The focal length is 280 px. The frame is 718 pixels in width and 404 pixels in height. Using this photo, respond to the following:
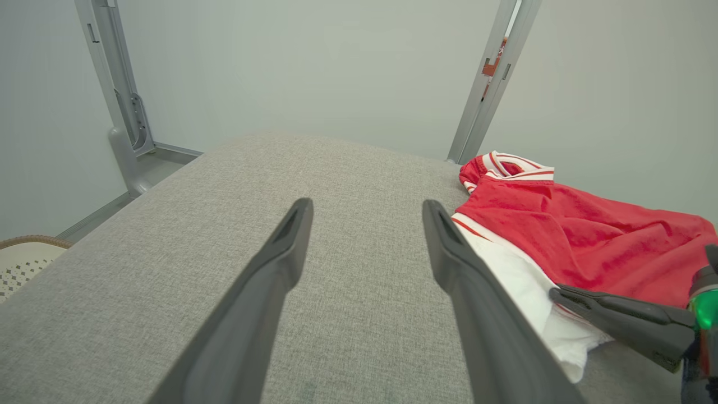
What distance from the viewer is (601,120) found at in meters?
0.631

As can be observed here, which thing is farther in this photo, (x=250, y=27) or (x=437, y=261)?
(x=250, y=27)

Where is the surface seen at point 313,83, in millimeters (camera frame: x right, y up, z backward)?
(-117, 289, -724)

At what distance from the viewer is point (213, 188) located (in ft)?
1.018

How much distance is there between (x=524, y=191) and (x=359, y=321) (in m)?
0.225

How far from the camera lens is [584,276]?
24.0cm

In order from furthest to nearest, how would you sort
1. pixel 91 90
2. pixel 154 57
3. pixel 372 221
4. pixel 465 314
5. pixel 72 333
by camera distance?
pixel 154 57
pixel 91 90
pixel 372 221
pixel 72 333
pixel 465 314

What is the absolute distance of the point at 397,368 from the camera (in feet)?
0.578

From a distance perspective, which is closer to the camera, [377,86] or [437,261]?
[437,261]

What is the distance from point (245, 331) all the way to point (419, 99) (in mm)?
709

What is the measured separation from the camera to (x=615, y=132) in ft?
2.095

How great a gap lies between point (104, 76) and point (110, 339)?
650mm

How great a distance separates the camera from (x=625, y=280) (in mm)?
243

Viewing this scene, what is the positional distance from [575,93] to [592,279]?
56.4 centimetres

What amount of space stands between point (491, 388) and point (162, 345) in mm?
202

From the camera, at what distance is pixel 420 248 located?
0.260 m

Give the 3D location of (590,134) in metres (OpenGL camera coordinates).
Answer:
(0.568, 0.142, -0.652)

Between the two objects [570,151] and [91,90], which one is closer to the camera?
[91,90]

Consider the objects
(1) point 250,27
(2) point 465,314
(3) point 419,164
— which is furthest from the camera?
(1) point 250,27

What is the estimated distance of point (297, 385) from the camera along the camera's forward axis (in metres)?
0.164

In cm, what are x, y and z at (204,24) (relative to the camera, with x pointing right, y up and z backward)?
(-40.0, 43.7, -69.8)

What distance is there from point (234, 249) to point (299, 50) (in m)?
0.609

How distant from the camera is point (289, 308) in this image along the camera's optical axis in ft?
0.657
